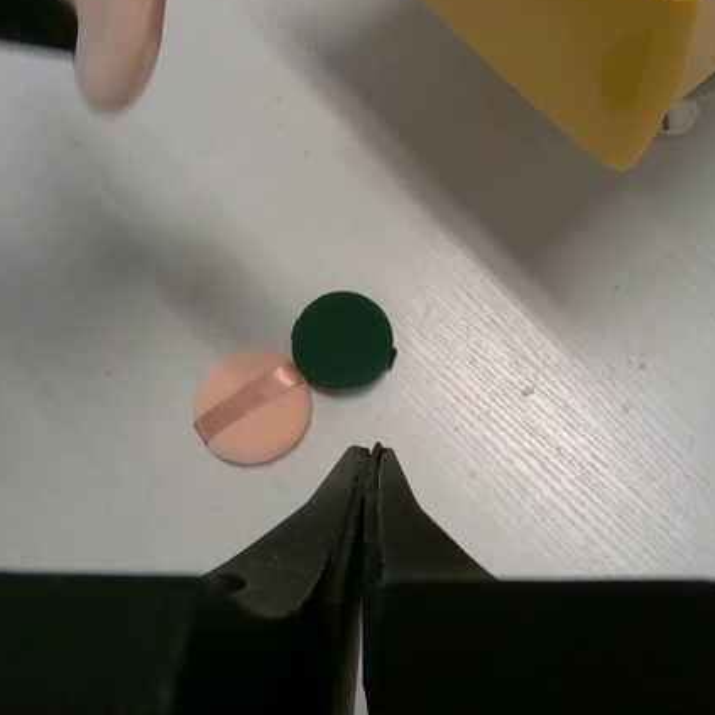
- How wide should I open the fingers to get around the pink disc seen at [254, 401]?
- 2.4 inches.
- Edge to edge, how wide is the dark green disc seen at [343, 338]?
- 2.0 inches.
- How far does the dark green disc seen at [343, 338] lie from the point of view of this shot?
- 13.1 inches.
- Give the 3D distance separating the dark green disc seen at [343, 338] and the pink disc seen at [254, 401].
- 2.1 inches.
